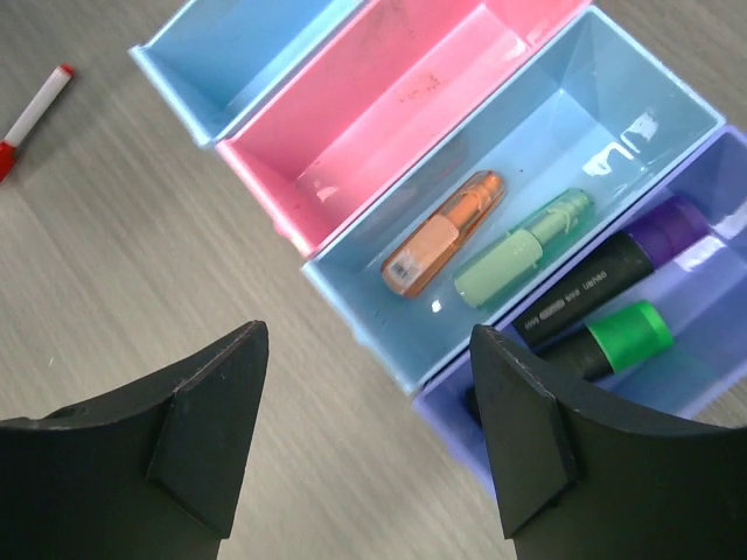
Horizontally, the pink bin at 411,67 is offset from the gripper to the right.
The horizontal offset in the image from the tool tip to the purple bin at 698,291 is seventeen centimetres right.
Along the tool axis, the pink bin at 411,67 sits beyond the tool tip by nineteen centimetres.
